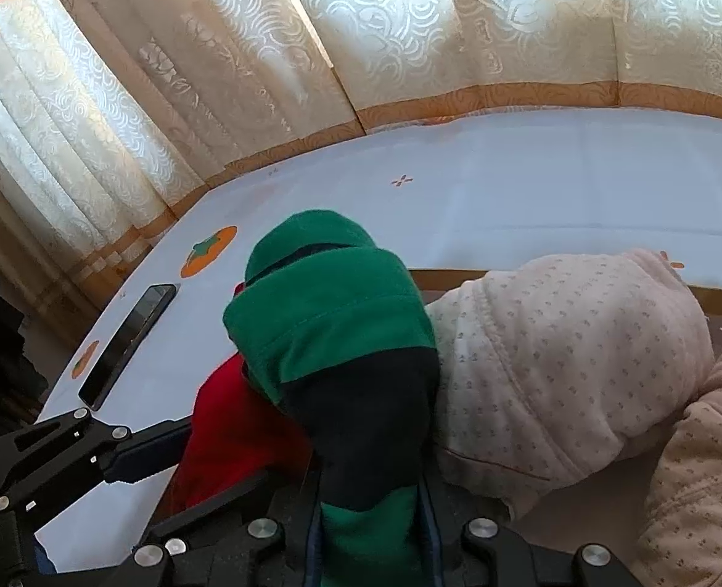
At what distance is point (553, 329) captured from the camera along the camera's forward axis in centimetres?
9.1

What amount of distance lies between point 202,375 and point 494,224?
0.236m

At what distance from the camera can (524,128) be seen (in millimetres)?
339

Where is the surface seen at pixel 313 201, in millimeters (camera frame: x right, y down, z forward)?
(-49, -97, 390)

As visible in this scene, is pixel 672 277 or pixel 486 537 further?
pixel 672 277

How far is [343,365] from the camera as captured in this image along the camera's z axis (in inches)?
3.41

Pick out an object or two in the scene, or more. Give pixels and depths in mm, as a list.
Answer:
- green-and-navy underwear (346, 365): 87 mm

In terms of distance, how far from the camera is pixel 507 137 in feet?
1.105

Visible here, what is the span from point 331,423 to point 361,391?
0.43 inches

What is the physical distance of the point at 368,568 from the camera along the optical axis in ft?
0.241

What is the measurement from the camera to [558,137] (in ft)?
0.998

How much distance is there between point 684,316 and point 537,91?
0.374m

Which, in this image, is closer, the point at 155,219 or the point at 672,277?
the point at 672,277

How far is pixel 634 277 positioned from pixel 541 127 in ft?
0.990

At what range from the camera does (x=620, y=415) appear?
0.083m

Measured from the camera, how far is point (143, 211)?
0.664 meters

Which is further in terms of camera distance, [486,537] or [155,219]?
[155,219]

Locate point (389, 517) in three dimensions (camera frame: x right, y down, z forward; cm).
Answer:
(0.7, 5.2, 7.8)
